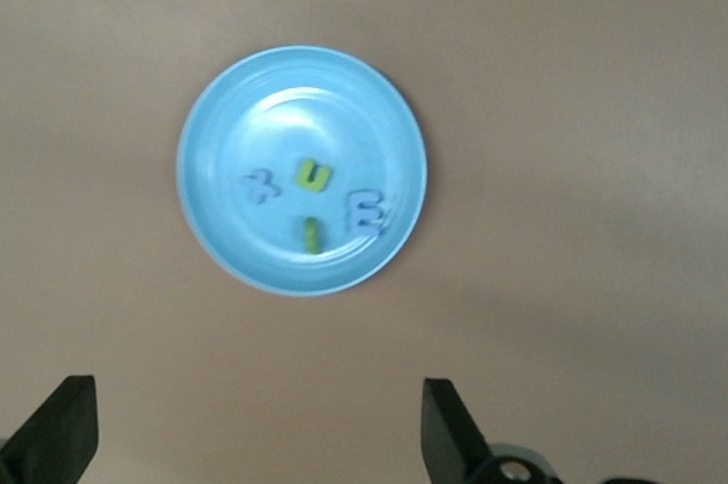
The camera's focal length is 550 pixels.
approach-axis distance from fingertips to the blue plate at (x=304, y=148): 29.8cm
the blue plate at (x=304, y=148) side-to-side offset from the gripper axis: right 1.8cm
Wrist image vertical direction from the tool axis for the blue plate at (x=304, y=148): up
